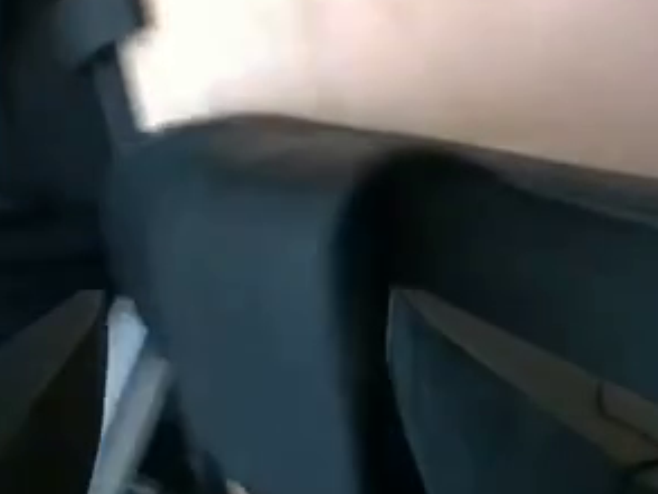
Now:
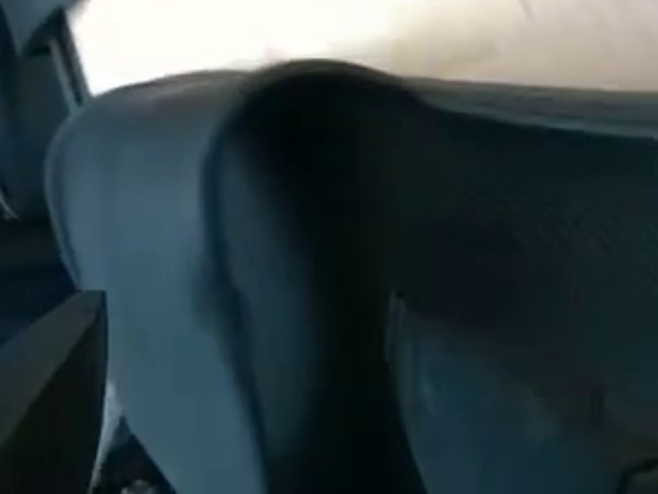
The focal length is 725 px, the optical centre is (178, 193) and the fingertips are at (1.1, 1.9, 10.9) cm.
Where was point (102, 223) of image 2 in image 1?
[196, 250]
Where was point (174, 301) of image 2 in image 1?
[284, 333]
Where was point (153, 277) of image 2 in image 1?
[258, 309]
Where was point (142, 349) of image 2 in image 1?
[229, 366]
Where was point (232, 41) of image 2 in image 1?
[281, 73]
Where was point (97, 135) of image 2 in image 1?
[202, 180]
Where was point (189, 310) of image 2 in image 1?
[304, 343]
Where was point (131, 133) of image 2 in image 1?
[245, 183]
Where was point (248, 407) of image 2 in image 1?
[355, 424]
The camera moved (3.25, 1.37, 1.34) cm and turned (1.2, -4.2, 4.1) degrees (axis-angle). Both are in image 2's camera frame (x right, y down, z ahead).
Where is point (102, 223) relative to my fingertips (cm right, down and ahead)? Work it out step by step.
In image 1: (196, 250)
Lens distortion: small
Without the rotation = (196, 250) rotated by (-1.2, 4.2, -4.1) degrees = (254, 262)
Disparity in x = 254 - 102 = 152 px
Pixels from centre = 254 - 178 = 76 px
Depth = (focal length × move right - pixels from centre × move ahead) / disparity = (725 × 3.25 - 76 × 1.34) / 152 = (2356.25 - 101.84) / 152 = 2254.41 / 152 = 14.8 cm
Right of the camera = (x - centre x) × depth / focal length = (102 - 178) × 14.8 / 725 = -1.6 cm
Down from the camera = (y - centre y) × depth / focal length = (223 - 193) × 14.8 / 725 = 0.6 cm
Offset = (right, down, depth) - fingertips = (-1.6, 0.6, 14.8) - (1.1, 1.9, 10.9) = (-2.7, -1.3, 3.9) cm
Is that point where the fingertips would close? no
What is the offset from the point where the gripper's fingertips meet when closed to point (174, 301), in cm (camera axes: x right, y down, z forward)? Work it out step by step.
In image 1: (284, 333)
Lens distortion: small
Without the rotation = (284, 333) rotated by (-1.2, 4.2, -4.1) degrees = (350, 341)
Disparity in x = 350 - 174 = 176 px
Pixels from centre = 350 - 178 = 172 px
Depth = (focal length × move right - pixels from centre × move ahead) / disparity = (725 × 3.25 - 172 × 1.34) / 176 = (2356.25 - 230.48) / 176 = 2125.77 / 176 = 12.1 cm
Right of the camera = (x - centre x) × depth / focal length = (174 - 178) × 12.1 / 725 = -0.1 cm
Down from the camera = (y - centre y) × depth / focal length = (301 - 193) × 12.1 / 725 = 1.8 cm
Offset = (right, down, depth) - fingertips = (-0.1, 1.8, 12.1) - (1.1, 1.9, 10.9) = (-1.2, -0.1, 1.2) cm
Is that point where the fingertips would close? maybe
